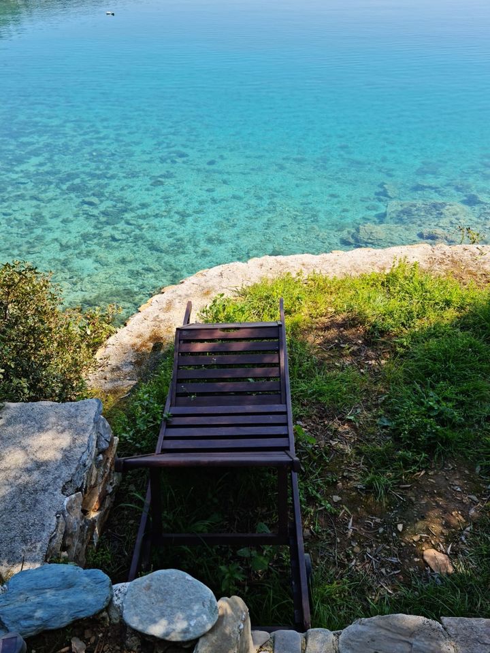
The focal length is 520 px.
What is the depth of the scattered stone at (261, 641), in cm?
237.4
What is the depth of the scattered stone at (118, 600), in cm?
221.9
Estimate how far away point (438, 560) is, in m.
3.084
